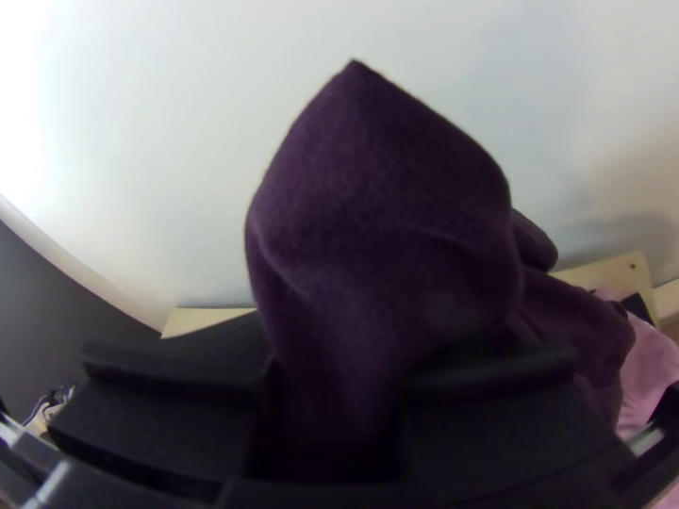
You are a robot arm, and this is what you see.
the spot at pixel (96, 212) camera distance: 60.7 centimetres
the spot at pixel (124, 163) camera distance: 44.0 centimetres
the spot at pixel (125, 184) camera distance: 48.9 centimetres
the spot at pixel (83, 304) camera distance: 141.9 centimetres
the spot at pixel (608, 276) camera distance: 31.4 centimetres
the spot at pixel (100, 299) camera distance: 151.6 centimetres
